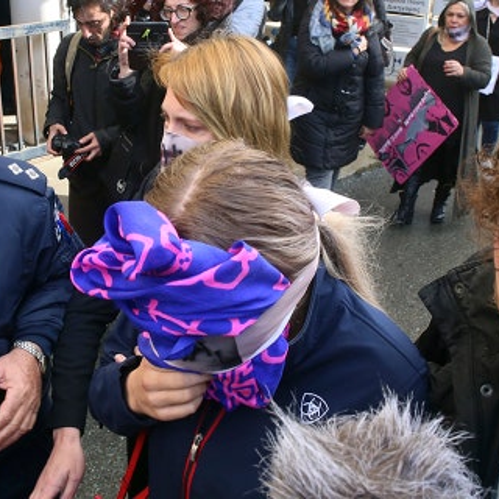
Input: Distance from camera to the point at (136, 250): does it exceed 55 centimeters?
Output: yep
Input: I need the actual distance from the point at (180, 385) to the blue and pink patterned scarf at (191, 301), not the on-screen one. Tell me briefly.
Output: Roughly 16 centimeters.
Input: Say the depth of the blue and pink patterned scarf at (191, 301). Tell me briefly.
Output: Somewhere near 126 centimeters.
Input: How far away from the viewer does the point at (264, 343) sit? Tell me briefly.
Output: Close to 134 centimeters.
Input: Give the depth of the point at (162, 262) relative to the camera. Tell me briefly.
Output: 124 centimeters from the camera.
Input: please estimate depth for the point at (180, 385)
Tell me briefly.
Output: Somewhere near 138 centimeters.
